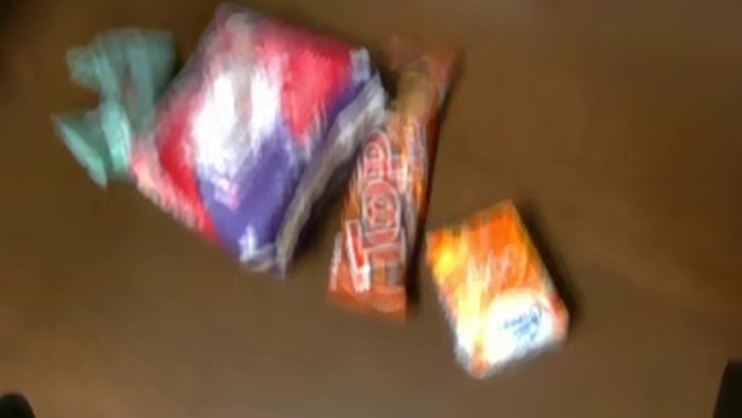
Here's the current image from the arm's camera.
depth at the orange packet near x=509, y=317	13.5 inches.
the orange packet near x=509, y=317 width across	2.2 inches.
